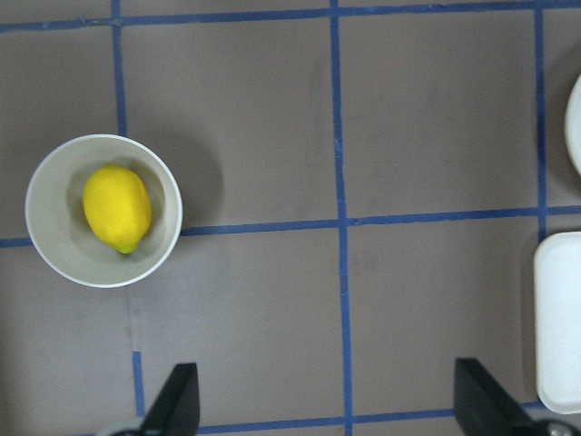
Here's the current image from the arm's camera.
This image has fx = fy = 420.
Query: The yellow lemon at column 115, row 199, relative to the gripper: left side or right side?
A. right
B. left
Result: B
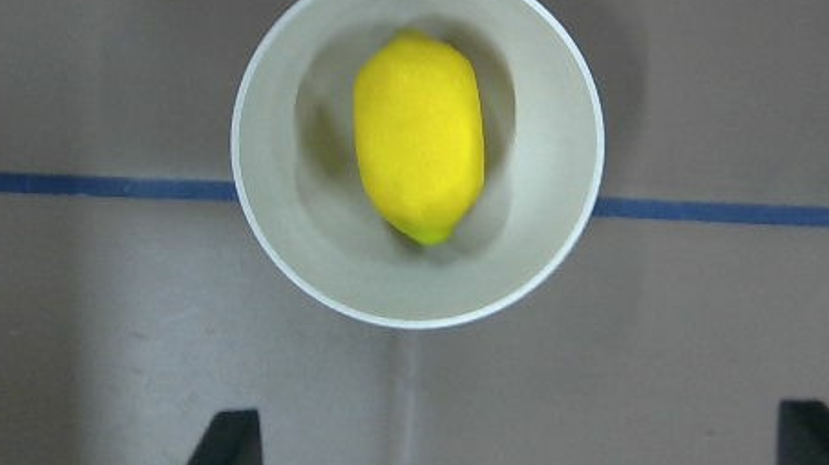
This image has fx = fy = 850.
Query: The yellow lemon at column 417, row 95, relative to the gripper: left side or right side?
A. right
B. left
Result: B
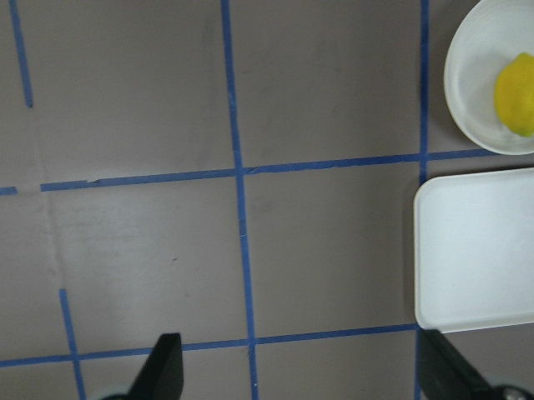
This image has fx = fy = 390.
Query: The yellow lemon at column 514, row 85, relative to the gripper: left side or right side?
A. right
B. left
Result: A
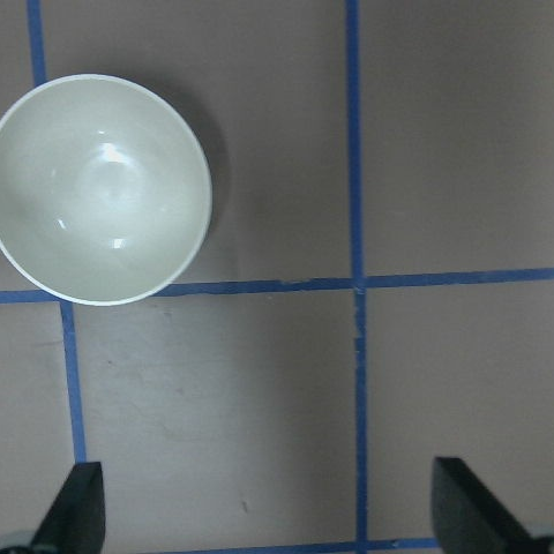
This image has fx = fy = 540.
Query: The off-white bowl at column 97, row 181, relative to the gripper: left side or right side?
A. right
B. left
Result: B
